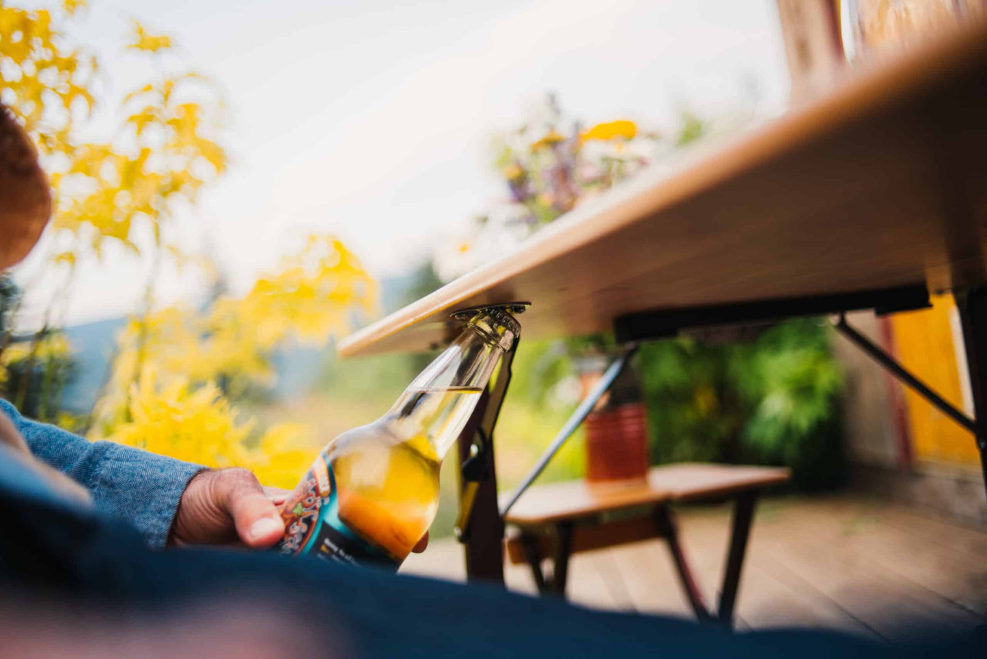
- Estimate depth: the wooden bench.
A: 278.7 cm
B: 138.5 cm
- B
- what is distance of the table leg at pixel <481, 483> to the camera
A: 76.9 cm
B: 145.0 cm
- A
- What's the z-distance of point <61, 148> from the camera?
A: 70.1 cm
B: 114.6 cm
- B
- How far back from the lens is the beer bottle at pixel <394, 458>?
A: 144.5 cm
B: 70.0 cm
C: 48.8 cm
D: 100.6 cm
- C
- Please identify which of point <119, 492> and point <71, 207> is nearest the camera.
A: point <119, 492>
B: point <71, 207>
- A
- How far back from the lens is point <95, 543>?
A: 69.3 cm
B: 36.6 cm
C: 19.3 cm
D: 131.4 cm
- B
